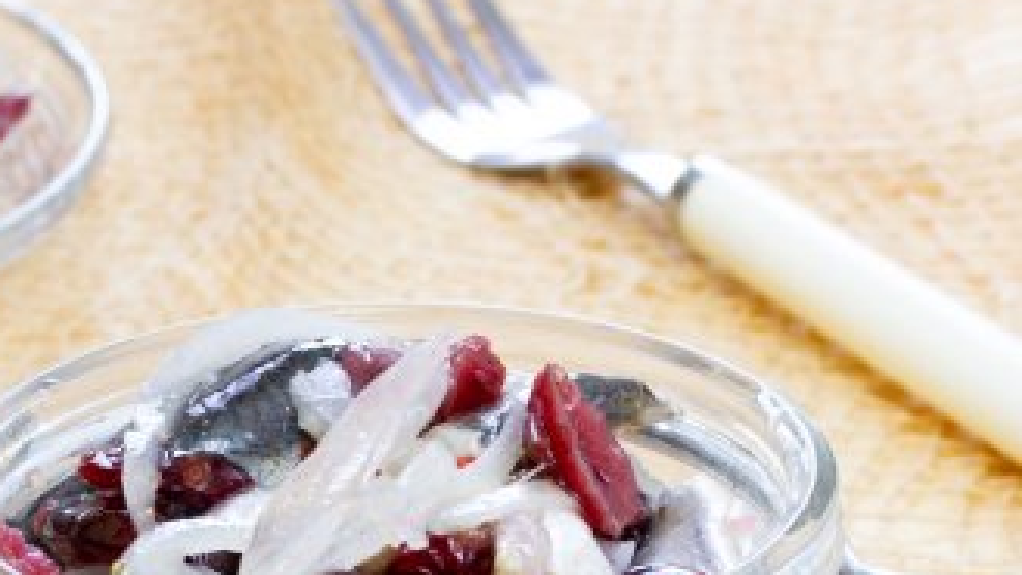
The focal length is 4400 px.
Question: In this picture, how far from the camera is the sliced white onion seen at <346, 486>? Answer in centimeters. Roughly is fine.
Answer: roughly 38cm

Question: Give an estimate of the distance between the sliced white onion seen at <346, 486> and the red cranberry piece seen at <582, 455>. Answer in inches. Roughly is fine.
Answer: roughly 1in

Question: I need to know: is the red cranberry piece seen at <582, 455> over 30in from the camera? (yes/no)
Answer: no

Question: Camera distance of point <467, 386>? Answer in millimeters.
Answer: roughly 390mm

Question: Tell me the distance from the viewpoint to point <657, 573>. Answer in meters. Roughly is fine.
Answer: roughly 0.38m

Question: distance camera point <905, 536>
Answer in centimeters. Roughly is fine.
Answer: roughly 53cm

